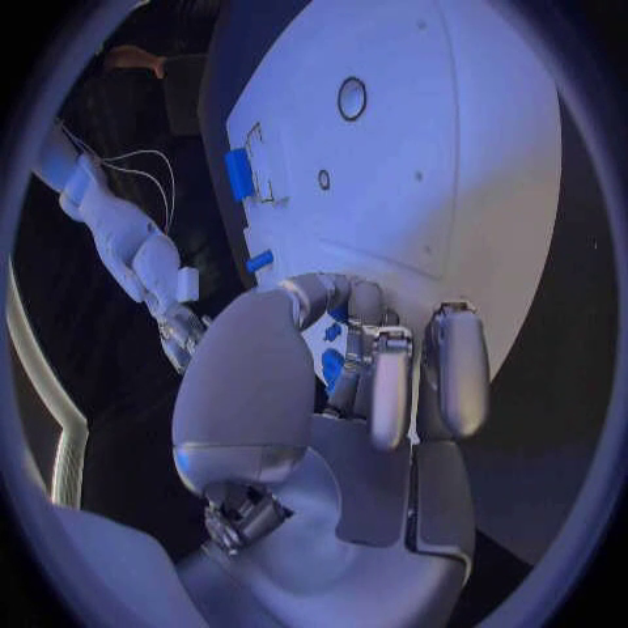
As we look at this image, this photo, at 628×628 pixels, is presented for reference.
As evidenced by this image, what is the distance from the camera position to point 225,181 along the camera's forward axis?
0.340 meters

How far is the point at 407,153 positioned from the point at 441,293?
0.211ft

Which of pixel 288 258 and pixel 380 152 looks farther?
pixel 288 258

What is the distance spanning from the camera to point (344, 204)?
11.4cm

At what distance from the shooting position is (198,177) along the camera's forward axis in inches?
17.04

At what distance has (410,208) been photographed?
0.262ft

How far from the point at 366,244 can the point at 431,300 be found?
0.052 metres

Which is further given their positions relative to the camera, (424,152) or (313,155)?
(313,155)

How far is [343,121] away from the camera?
8.3 centimetres

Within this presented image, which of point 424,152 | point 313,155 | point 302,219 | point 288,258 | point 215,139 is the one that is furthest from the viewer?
point 215,139

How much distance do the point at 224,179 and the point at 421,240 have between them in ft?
1.471

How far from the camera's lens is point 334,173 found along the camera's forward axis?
0.356 feet

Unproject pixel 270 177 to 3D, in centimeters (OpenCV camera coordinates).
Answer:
(-4.7, -11.1, 15.1)

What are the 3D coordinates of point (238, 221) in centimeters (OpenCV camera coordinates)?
(-18.1, -17.4, 36.2)

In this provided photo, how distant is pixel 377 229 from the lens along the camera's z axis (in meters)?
0.103

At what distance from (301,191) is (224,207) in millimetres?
413

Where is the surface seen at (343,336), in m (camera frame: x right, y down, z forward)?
(0.030, 0.019, 0.199)

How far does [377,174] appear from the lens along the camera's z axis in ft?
0.280

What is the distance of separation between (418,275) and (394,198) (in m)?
0.039

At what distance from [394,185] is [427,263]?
0.129 feet

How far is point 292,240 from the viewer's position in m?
0.196

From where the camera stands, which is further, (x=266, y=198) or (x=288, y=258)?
(x=288, y=258)

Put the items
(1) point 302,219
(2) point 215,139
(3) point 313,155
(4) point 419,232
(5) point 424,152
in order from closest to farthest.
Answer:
1. (5) point 424,152
2. (4) point 419,232
3. (3) point 313,155
4. (1) point 302,219
5. (2) point 215,139
